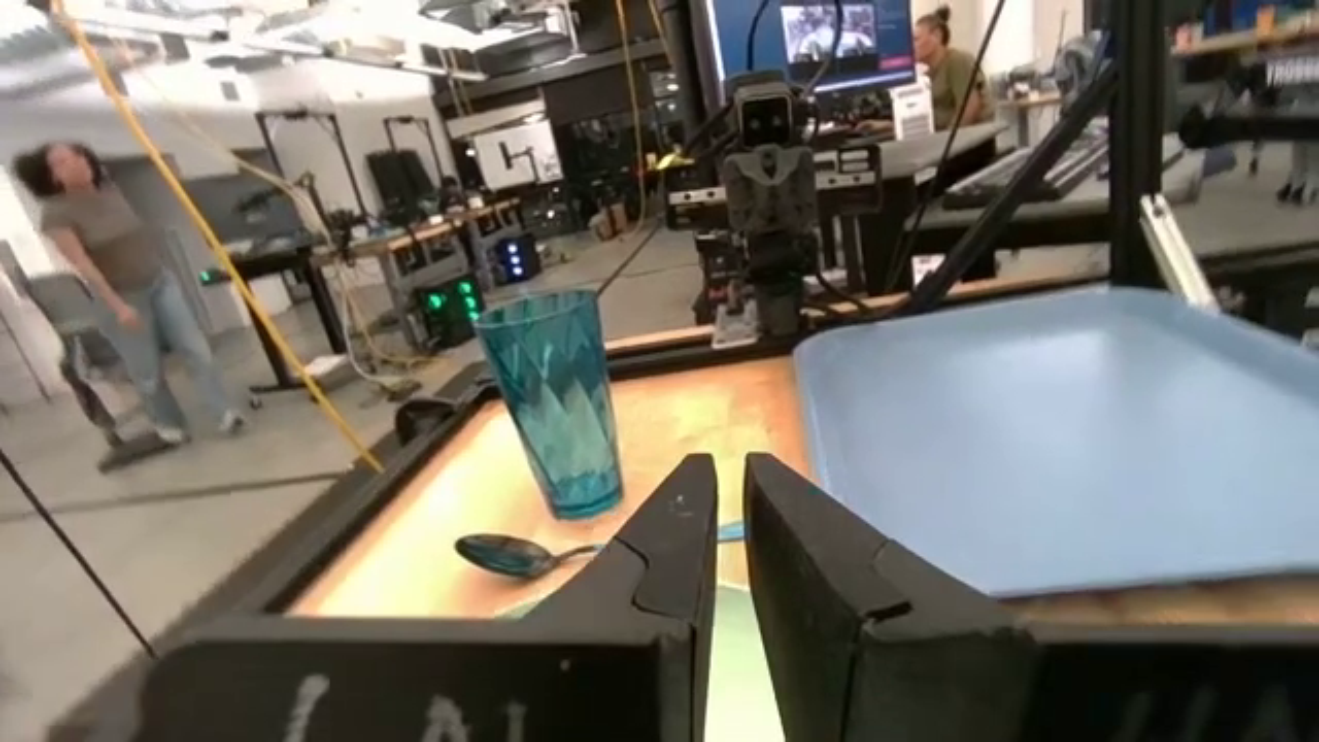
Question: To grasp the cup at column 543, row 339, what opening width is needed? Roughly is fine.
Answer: approximately 7 cm

